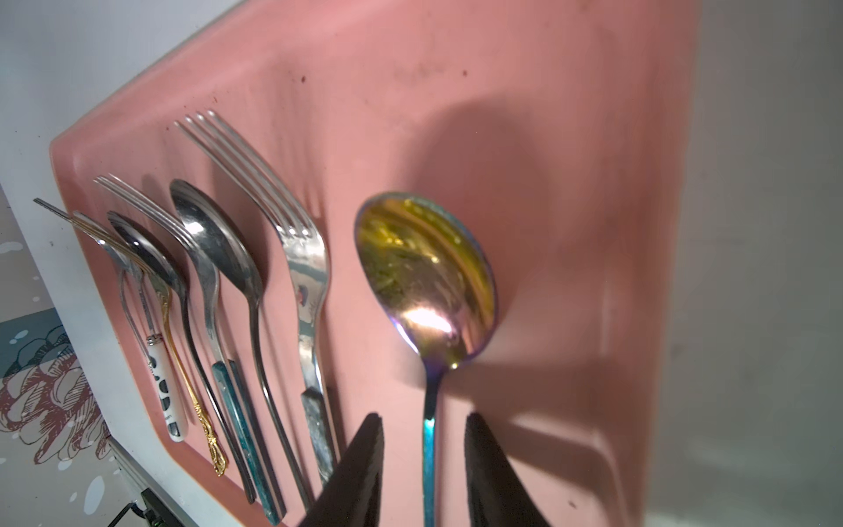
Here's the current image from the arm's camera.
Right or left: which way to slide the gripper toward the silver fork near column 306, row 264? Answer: Left.
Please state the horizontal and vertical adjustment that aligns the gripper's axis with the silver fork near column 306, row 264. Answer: 4.5 centimeters left, 3.6 centimeters up.
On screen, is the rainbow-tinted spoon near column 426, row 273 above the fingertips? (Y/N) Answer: Y.
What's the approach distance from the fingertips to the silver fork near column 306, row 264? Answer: Roughly 3.7 centimeters.
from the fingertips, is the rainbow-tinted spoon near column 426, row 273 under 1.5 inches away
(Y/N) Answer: N.
